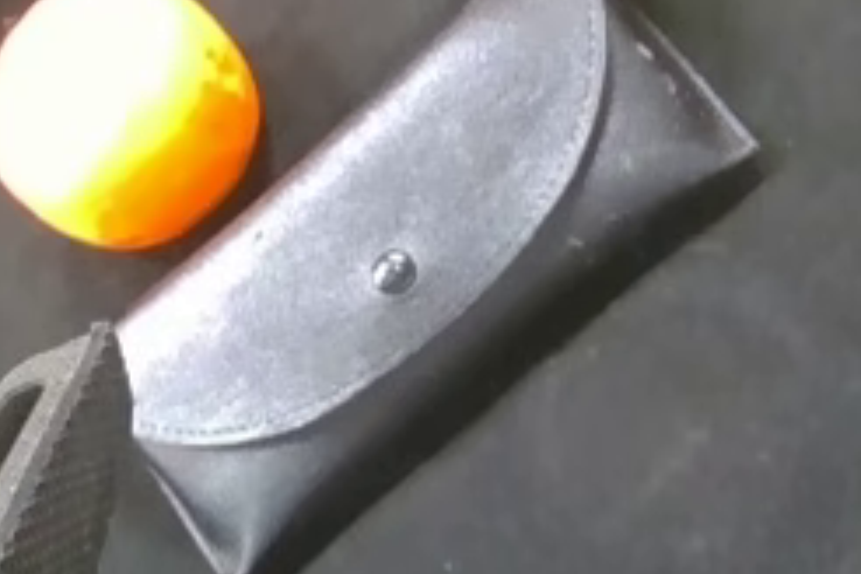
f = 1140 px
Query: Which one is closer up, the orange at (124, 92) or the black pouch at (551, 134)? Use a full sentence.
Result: Between the orange at (124, 92) and the black pouch at (551, 134), the one closer to the camera is the black pouch.
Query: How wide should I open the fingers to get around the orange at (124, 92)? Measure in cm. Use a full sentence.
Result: Width-wise, the orange at (124, 92) comes in at 7.4 centimetres.
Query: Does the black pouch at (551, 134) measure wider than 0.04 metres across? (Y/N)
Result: Y
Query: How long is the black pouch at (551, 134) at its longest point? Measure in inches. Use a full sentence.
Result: The estimate for the length of the black pouch at (551, 134) is 6.1 inches.
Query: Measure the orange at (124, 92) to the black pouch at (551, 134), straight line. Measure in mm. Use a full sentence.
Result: From the orange at (124, 92) to the black pouch at (551, 134) it is 119 millimetres.
